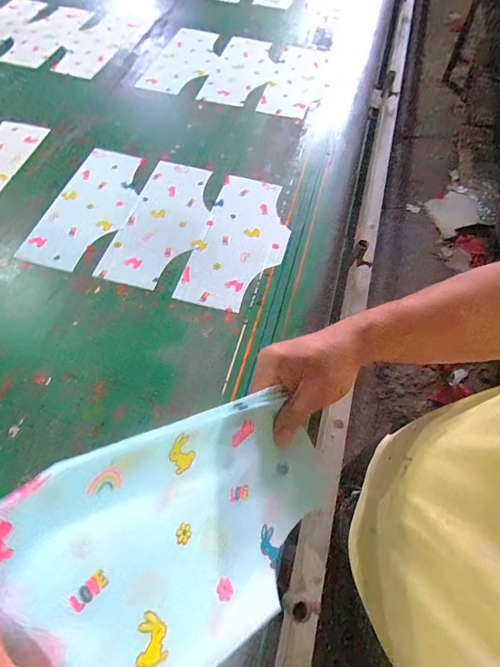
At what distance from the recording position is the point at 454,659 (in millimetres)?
244

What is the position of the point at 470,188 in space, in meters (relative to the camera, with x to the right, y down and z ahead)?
(1.380, -0.909, 2.397)

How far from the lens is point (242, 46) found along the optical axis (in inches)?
40.76

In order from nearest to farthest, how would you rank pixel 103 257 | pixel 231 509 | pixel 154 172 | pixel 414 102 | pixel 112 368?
pixel 231 509 < pixel 112 368 < pixel 103 257 < pixel 154 172 < pixel 414 102

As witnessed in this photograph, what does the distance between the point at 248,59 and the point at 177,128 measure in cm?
34.0

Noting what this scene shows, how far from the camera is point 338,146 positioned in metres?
0.85

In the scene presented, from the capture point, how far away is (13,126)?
2.817ft

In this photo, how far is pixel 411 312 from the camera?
14.70 inches

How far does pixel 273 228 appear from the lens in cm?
72.6

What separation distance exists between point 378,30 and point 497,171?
6.001ft

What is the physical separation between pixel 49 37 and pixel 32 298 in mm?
904

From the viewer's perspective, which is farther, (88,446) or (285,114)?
(285,114)

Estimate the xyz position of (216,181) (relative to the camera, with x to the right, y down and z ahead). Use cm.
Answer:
(-6.9, -31.0, 78.3)

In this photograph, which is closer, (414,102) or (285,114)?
(285,114)

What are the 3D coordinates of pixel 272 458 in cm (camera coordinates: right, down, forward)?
(2.1, 11.4, 34.8)

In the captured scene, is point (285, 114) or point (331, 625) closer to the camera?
point (331, 625)

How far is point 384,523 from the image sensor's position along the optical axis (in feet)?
1.16

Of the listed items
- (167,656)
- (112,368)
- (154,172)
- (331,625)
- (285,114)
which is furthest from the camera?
(285,114)

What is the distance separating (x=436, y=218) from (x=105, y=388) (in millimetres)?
2243

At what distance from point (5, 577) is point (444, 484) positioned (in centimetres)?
30.5

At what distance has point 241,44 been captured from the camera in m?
1.04

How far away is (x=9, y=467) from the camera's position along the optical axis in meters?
0.51

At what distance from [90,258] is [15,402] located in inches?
10.68
